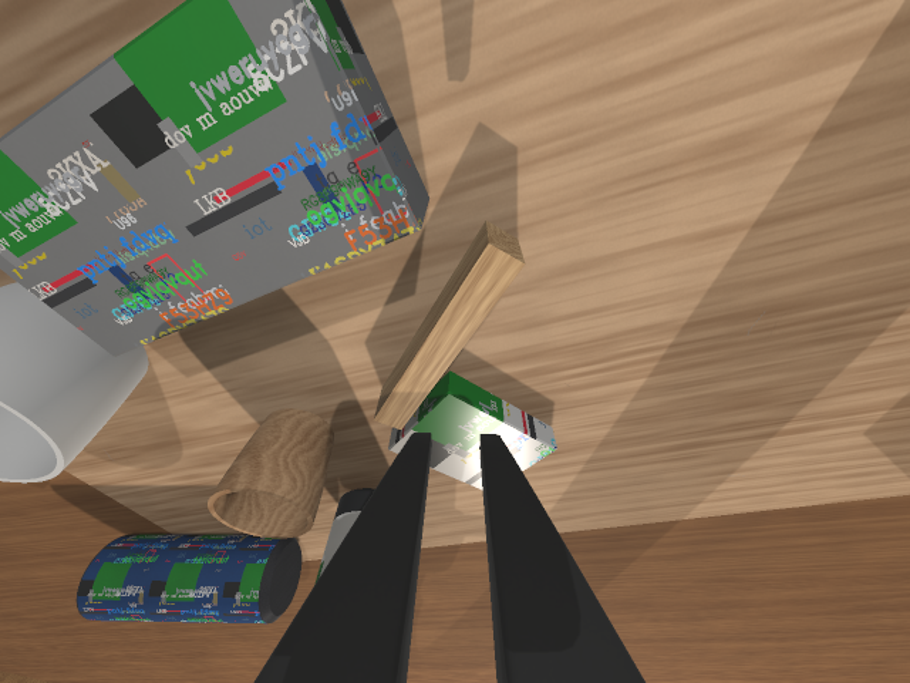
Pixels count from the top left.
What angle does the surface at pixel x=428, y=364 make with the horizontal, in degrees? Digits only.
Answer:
0
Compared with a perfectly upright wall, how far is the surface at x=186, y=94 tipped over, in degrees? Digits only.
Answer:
90
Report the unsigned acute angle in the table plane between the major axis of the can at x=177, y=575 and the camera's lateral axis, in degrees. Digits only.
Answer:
3
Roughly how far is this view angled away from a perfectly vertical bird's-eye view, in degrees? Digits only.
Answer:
38
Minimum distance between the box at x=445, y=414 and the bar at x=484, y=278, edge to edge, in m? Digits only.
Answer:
0.006
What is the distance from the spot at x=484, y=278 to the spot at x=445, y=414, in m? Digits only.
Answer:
0.074
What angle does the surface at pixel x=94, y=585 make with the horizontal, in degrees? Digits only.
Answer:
58
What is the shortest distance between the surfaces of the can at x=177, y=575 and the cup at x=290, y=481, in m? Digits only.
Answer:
0.091
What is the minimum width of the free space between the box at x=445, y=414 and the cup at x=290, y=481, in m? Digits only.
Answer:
0.031
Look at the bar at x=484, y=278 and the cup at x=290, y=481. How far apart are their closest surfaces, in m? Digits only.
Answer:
0.040
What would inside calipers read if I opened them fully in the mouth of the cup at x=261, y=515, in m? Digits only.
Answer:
0.040
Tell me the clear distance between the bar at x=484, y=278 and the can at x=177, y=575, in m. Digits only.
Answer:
0.168
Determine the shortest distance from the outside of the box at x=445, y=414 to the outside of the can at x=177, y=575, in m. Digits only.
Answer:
0.145
